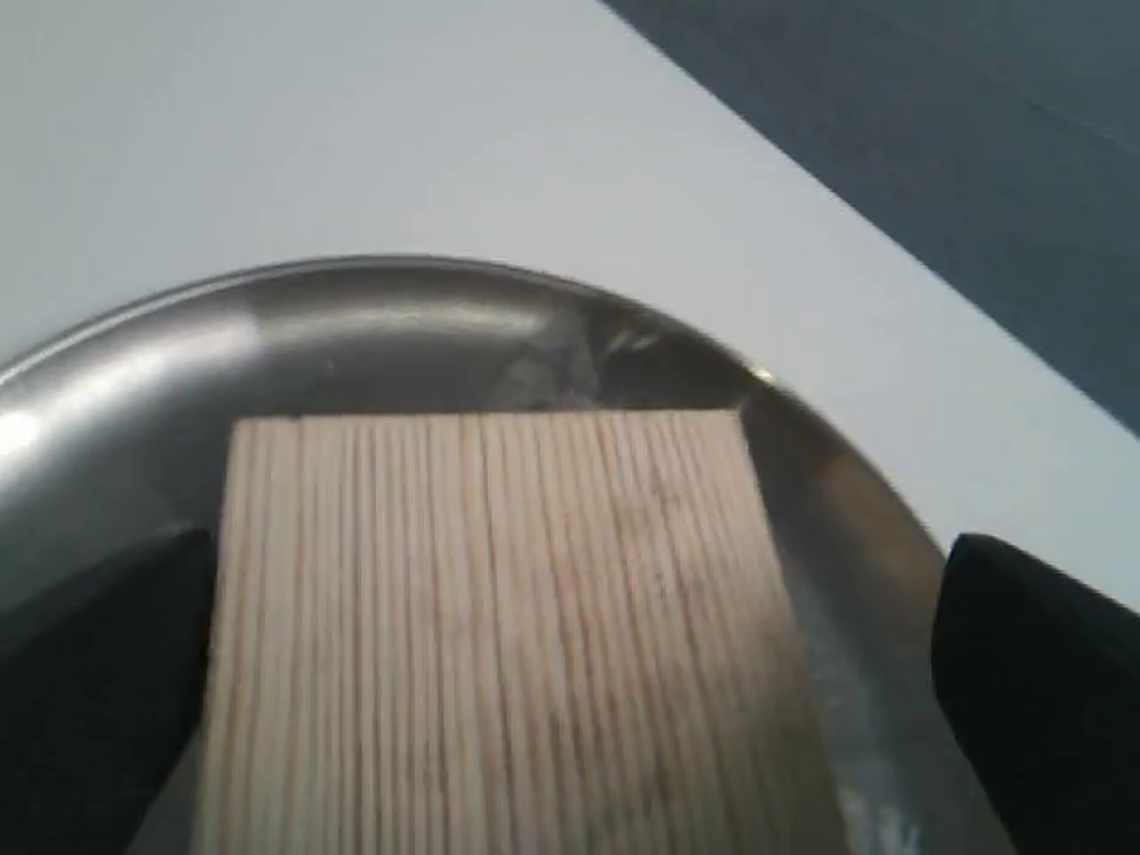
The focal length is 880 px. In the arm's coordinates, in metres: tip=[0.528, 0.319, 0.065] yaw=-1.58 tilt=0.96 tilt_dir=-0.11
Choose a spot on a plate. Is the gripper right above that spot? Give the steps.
Plate: pixel (355, 339)
Going straight down, the gripper lands at: (581, 638)
Gap right in the picture ≈ -0.046 m
Gap up in the picture ≈ 0.101 m
Picture right, in the arm's axes = (cos(yaw), sin(yaw)) = (cos(-1.58), sin(-1.58)) = (-0.009, -1.000)
Picture up, in the arm's axes = (-sin(yaw), cos(yaw)) = (1.000, -0.009)
Move = gap right · picture right + gap up · picture up = -0.046 · (-0.009, -1.000) + 0.101 · (1.000, -0.009) = (0.101, 0.045) m
Goal = tip + move = (0.528, 0.319) + (0.101, 0.045) = (0.629, 0.364) m
Distance to move = √(0.101² + 0.045²) = 0.111 m
Lined up (within 0.02 m)? 0.111 ≥ 0.02, so no
